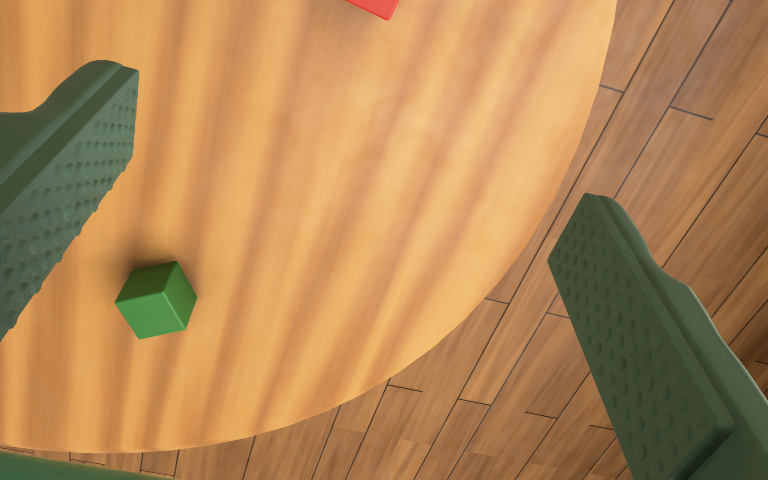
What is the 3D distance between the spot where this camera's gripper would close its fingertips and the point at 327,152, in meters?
0.312

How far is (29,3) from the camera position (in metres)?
0.389

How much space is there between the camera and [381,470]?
165.8 centimetres

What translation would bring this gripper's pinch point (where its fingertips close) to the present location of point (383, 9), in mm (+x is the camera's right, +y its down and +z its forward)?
(4, -119, 211)

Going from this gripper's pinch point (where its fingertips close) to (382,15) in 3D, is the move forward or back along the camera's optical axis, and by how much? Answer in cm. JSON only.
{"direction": "forward", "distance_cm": 21.3}

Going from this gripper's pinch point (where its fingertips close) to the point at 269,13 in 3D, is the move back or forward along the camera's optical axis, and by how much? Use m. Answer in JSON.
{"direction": "forward", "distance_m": 0.249}

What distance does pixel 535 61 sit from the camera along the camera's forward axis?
41.5cm

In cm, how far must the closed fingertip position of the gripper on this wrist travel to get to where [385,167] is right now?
31.6

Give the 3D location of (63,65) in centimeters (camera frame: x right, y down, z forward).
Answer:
(-21.5, -11.7, 41.2)

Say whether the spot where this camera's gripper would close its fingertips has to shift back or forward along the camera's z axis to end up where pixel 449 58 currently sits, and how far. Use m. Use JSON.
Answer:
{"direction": "forward", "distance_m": 0.267}

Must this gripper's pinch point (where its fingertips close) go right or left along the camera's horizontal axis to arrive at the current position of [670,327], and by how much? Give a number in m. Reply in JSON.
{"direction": "right", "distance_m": 0.056}

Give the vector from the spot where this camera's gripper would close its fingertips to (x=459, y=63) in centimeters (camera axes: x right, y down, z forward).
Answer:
(5.6, -10.4, 26.9)

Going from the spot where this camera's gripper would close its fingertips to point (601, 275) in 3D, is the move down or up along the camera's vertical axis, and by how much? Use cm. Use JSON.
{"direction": "down", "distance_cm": 2.3}

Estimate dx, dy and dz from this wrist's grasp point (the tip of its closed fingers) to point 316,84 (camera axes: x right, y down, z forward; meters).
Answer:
(-0.042, -0.092, 0.276)

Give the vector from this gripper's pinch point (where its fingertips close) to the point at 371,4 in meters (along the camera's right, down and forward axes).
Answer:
(-0.003, -0.121, 0.210)

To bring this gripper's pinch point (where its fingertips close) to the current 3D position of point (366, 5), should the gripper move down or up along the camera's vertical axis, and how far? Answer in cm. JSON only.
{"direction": "up", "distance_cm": 12.1}

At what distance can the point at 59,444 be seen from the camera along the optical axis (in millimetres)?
634

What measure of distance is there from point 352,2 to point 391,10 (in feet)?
0.076
